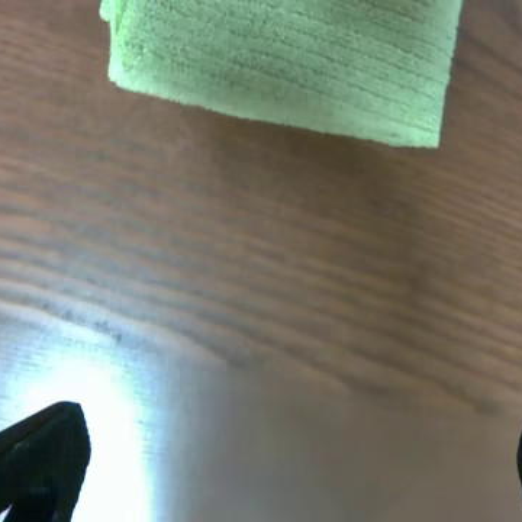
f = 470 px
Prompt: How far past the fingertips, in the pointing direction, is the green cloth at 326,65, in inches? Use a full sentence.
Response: Measured along the approach axis, the fingertips are short of the green cloth at 326,65 by 6.5 in.

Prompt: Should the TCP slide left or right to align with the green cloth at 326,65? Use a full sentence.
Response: Relative to the end effector, the green cloth at 326,65 falls on the right.

